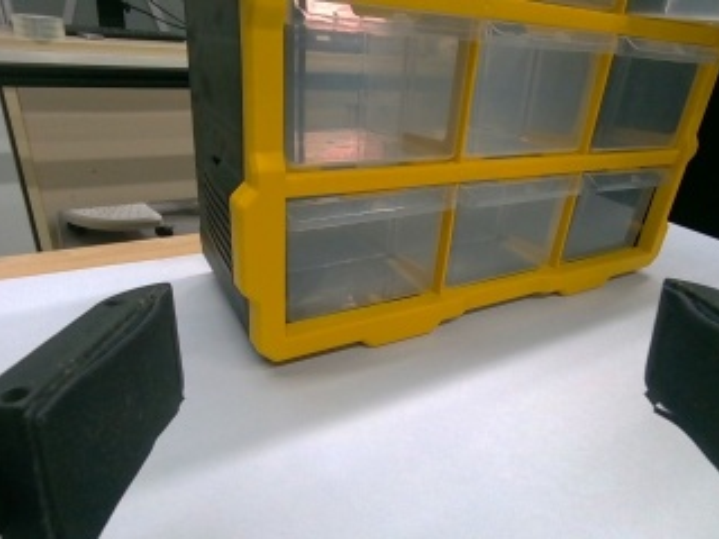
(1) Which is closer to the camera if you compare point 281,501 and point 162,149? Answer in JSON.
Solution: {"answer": "point 281,501"}
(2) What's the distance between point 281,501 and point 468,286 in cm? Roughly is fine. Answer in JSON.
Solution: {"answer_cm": 21}
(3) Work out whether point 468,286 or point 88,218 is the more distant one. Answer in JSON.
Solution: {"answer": "point 88,218"}
